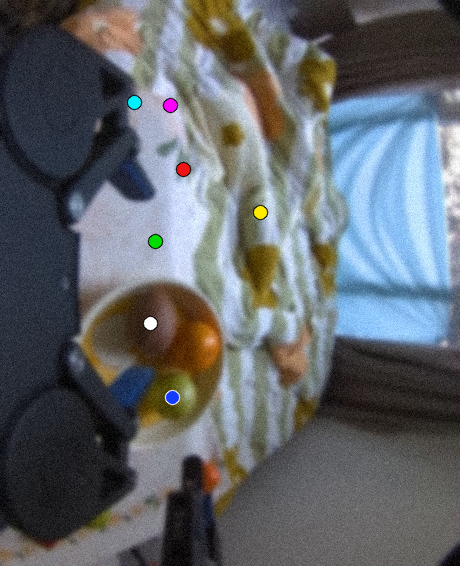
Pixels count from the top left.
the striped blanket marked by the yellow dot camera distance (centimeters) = 65.7
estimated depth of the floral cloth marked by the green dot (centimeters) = 28.8
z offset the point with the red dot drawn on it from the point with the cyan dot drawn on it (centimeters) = 6.9
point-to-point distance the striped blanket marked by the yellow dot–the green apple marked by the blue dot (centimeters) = 52.9
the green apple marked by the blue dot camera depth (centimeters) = 25.4
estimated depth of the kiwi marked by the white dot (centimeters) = 24.1
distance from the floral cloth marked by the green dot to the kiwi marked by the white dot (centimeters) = 9.8
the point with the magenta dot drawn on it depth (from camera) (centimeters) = 28.3
